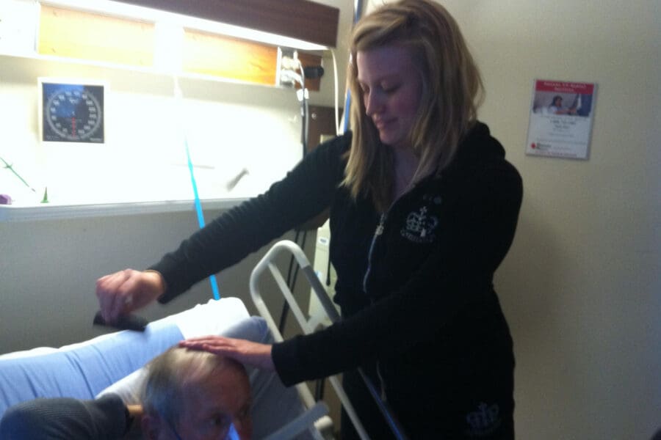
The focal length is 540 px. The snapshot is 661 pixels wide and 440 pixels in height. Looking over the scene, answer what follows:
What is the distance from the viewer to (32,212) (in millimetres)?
1198

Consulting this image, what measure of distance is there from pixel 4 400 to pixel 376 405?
0.77 metres

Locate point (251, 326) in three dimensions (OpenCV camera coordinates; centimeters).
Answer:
(-19, 25, 129)

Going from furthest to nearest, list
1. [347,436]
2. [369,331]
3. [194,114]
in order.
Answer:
1. [194,114]
2. [347,436]
3. [369,331]

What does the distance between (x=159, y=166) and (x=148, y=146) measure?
0.07m

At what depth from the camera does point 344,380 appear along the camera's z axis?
1.37 meters

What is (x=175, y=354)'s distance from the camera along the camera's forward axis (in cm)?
110

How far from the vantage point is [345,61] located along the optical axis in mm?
1989

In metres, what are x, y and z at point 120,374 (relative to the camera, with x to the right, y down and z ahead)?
(-0.47, 0.35, 1.22)

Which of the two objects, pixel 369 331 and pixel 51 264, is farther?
pixel 51 264

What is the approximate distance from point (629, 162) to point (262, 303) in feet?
3.29

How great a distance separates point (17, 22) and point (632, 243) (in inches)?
63.5

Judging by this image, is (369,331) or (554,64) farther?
(554,64)

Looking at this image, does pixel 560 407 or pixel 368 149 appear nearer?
pixel 368 149

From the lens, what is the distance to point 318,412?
106 centimetres

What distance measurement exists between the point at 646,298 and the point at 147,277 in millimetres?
1232

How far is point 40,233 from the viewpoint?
4.57 feet

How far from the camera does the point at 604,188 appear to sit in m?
1.43

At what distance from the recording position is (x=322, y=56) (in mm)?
1939

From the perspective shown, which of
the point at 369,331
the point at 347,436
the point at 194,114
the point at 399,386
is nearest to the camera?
the point at 369,331

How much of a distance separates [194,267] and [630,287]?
3.66ft

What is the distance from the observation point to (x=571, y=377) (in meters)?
1.54

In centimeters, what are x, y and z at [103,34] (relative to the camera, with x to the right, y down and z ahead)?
(-59, -49, 142)
